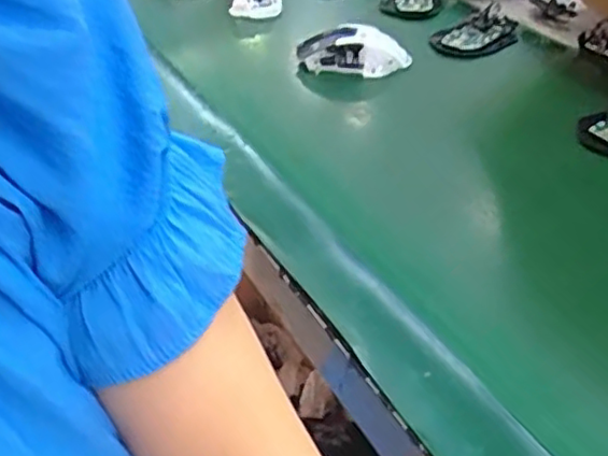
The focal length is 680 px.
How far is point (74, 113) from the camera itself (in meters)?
0.195

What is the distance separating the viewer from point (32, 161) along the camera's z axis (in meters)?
0.197

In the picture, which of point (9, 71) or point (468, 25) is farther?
point (468, 25)

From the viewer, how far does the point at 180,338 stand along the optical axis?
23.4cm

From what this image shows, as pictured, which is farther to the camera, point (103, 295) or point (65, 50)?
point (103, 295)

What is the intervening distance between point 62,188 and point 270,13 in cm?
68.6

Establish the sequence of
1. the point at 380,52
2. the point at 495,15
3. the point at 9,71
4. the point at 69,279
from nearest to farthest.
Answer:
1. the point at 9,71
2. the point at 69,279
3. the point at 380,52
4. the point at 495,15

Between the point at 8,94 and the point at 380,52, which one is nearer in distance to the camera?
the point at 8,94

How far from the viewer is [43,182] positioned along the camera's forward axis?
0.655 feet

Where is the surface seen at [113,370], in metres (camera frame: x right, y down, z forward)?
(-0.065, 0.049, 0.231)

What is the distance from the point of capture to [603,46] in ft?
2.355

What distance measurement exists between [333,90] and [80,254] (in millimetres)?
511

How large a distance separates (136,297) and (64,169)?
2.09 inches

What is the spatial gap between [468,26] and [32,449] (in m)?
0.674

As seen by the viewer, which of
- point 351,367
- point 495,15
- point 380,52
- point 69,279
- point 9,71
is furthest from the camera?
point 495,15

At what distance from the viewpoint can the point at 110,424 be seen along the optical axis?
24.0 centimetres

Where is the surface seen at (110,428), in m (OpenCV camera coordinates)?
(-0.068, 0.071, 0.239)

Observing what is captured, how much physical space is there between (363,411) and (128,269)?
0.214 m

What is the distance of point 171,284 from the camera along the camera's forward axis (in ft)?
0.776

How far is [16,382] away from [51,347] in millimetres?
14

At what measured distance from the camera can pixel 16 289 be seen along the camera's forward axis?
0.200m

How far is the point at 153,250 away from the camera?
0.236 meters

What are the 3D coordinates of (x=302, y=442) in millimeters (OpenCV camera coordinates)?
(0, 87, 275)
